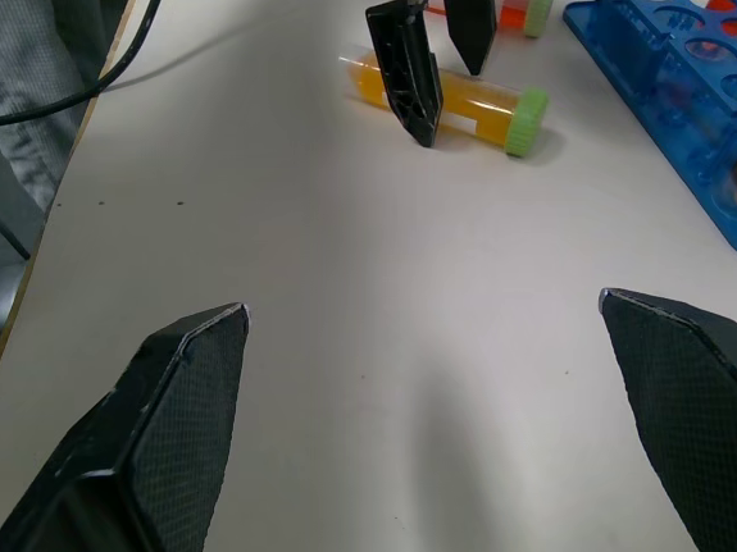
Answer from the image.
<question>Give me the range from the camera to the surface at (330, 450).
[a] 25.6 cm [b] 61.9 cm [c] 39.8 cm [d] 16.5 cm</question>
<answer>[d]</answer>
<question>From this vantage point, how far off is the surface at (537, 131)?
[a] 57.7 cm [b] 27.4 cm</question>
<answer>[b]</answer>
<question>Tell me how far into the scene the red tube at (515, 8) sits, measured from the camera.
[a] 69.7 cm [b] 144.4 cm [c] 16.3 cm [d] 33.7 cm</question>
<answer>[d]</answer>
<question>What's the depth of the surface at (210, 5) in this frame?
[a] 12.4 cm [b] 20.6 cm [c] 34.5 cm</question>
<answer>[c]</answer>
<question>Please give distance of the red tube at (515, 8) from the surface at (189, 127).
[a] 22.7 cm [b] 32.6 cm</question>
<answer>[a]</answer>
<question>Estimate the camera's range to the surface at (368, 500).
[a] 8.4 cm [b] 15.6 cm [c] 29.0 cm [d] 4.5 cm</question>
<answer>[b]</answer>
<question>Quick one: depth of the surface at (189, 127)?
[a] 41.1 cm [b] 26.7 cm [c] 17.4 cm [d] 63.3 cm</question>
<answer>[b]</answer>
